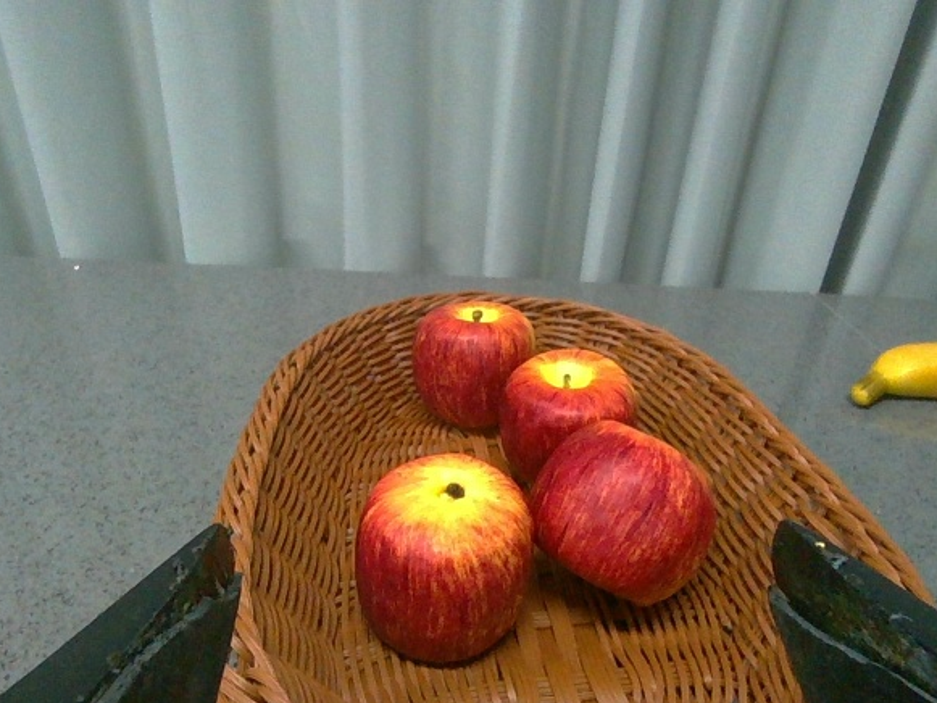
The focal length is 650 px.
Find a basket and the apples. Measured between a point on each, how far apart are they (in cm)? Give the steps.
Basket: pixel (289, 420), depth ≈ 29.9 cm
Apples: pixel (442, 558), depth ≈ 21.7 cm
Offset in the image plane ≈ 8.2 cm
Depth offset = 29.9 - 21.7 = 8.2 cm
Distance = √(offset in the image plane² + depth offset²) = √(8.2² + 8.2²) = 11.6 cm
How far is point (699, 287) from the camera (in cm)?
65.4
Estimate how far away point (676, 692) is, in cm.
23.3
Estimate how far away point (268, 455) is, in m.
0.264
